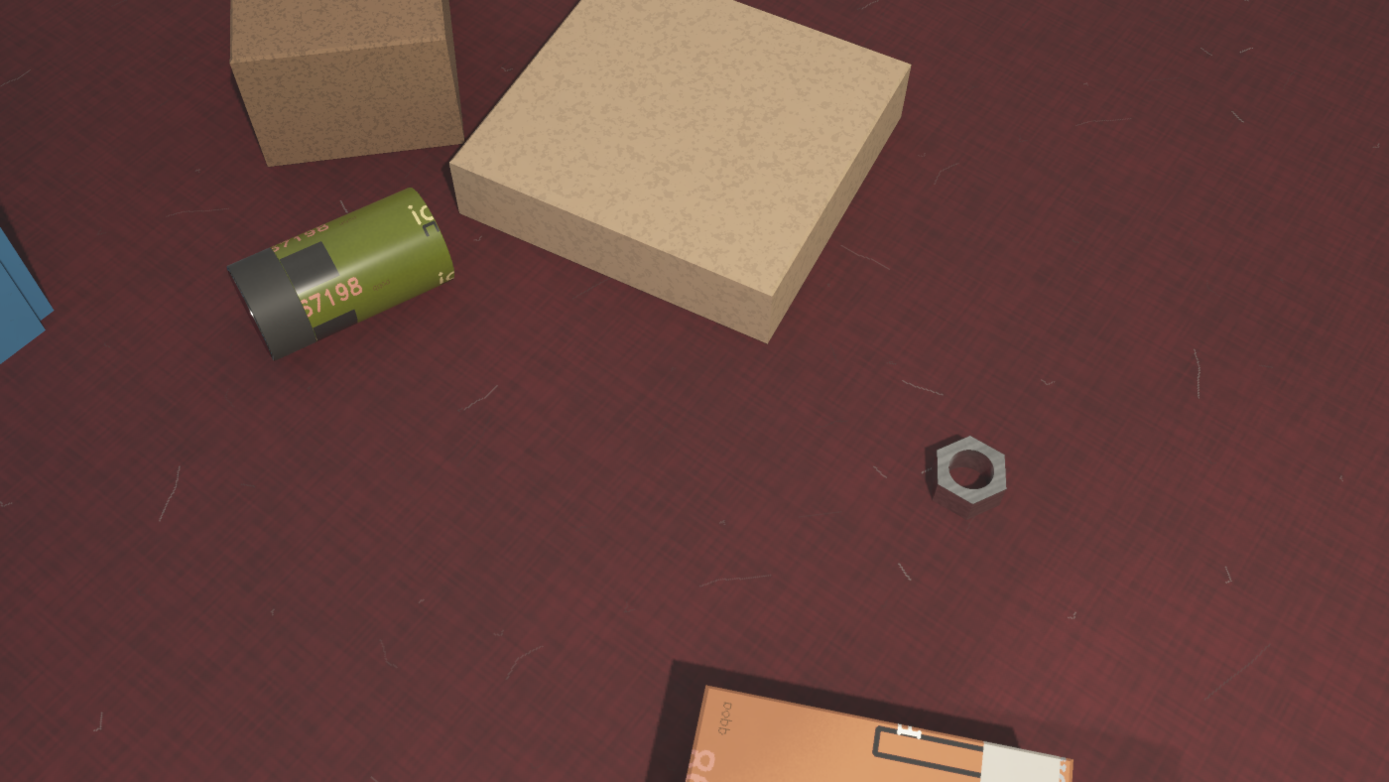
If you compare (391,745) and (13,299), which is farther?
(13,299)

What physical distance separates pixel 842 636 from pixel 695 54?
0.167 metres

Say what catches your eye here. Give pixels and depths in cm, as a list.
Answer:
- box [685, 150]: 36.2 cm
- nut [977, 461]: 33.4 cm

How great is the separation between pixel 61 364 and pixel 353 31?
113 mm

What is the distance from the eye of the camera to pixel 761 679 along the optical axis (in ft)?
1.009

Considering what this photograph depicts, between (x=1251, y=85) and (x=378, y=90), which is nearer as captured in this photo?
(x=378, y=90)

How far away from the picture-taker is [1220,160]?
1.286 ft

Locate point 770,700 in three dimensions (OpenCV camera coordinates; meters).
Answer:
(0.015, 0.061, 0.274)

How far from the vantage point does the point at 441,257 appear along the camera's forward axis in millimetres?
348

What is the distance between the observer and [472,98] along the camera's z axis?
1.317ft

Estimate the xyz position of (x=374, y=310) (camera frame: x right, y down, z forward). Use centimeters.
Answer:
(-8.0, -2.0, 34.8)

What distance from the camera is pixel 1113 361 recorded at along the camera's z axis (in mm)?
355

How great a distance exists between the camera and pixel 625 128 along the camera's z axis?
366 mm

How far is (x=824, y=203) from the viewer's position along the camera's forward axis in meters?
0.353

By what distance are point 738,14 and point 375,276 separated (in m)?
0.129

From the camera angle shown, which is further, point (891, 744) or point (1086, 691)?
point (1086, 691)

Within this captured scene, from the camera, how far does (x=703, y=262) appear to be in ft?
1.123

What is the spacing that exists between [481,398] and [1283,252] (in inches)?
8.59
